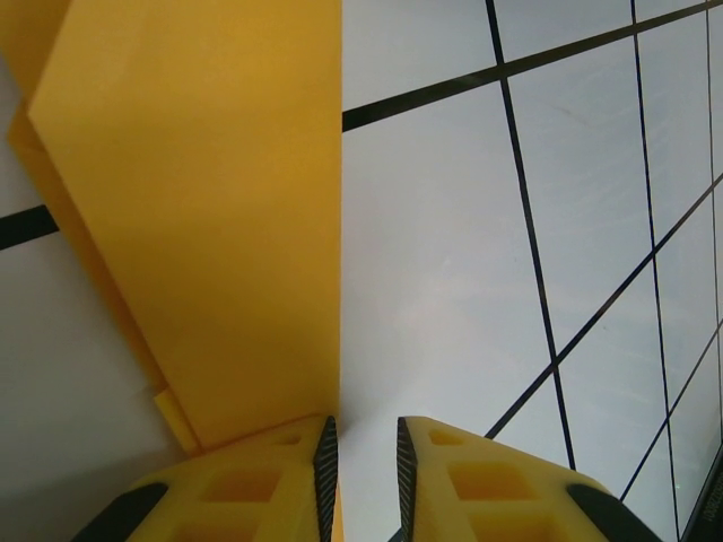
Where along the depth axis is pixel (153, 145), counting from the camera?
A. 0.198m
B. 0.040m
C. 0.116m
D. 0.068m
D

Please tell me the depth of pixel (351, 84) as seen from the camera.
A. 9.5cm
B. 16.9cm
A

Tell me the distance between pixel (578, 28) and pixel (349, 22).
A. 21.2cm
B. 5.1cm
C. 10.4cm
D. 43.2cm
C

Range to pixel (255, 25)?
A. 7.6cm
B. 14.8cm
A

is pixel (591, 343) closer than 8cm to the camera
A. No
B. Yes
A

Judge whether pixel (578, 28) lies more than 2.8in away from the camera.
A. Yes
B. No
A

